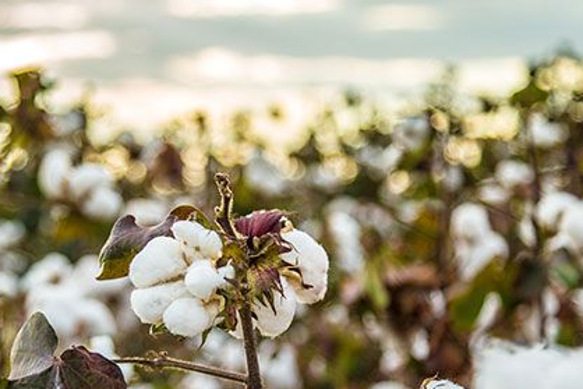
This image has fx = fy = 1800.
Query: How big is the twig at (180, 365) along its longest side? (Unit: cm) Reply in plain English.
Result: The longest side of the twig at (180, 365) is approximately 5.7cm.
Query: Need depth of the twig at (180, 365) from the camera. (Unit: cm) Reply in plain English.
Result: The image puts the twig at (180, 365) at a depth of 74.3cm.
